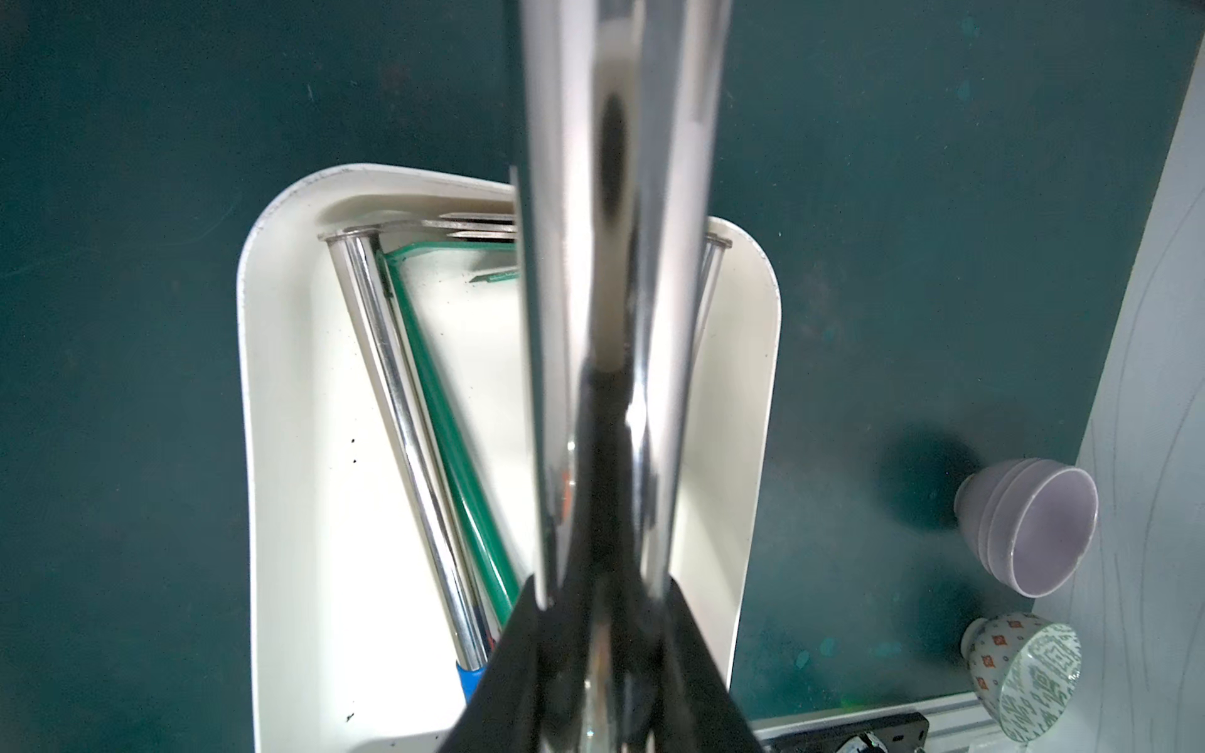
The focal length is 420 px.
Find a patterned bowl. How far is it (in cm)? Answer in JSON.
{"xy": [1023, 677], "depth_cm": 39.2}
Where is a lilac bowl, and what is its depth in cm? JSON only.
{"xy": [1029, 521], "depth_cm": 36.2}
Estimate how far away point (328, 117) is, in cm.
22.2
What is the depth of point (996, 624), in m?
0.42
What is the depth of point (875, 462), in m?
0.36
